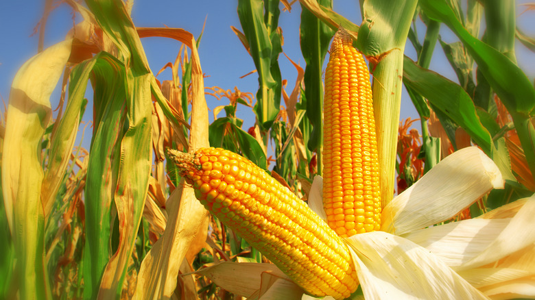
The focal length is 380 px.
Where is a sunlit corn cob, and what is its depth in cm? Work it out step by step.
Pixel: (350, 144)
Edge pixels: (341, 29), (352, 234)
Size in pixels = sqrt((352 - 341)^2 + (234 - 29)^2) = 205 px
Actual size ≈ 18.0 cm
Distance from the camera = focal length * actual size / size in pixels = 380 * 18.0 / 205 = 33.4 cm
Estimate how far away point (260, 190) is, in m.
0.260
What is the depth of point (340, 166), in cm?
33.1
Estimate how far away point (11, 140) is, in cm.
24.2
